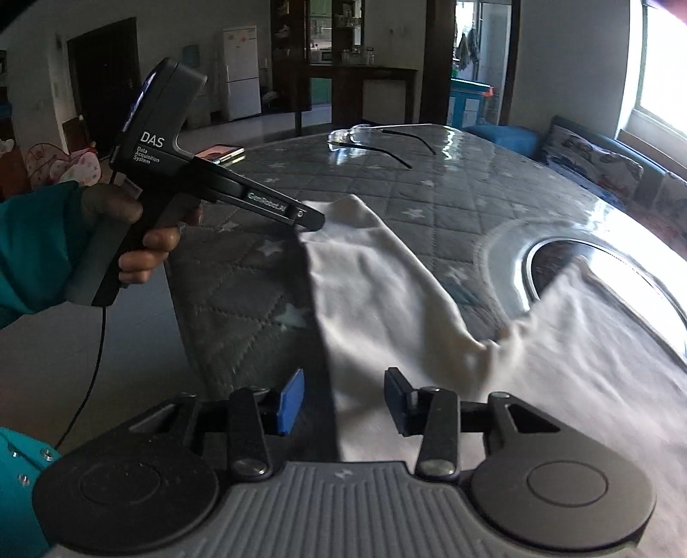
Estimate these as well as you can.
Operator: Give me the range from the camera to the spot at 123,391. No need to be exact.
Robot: The camera is 91cm from the spot at 123,391.
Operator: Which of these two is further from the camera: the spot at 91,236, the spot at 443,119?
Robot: The spot at 443,119 lies farther out.
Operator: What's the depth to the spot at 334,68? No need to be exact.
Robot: The camera is 255cm from the spot at 334,68.
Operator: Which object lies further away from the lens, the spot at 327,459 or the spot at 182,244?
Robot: The spot at 182,244, by depth.
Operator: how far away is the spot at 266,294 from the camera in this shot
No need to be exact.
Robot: 24cm or so.
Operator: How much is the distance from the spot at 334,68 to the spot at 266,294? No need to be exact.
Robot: roughly 323cm
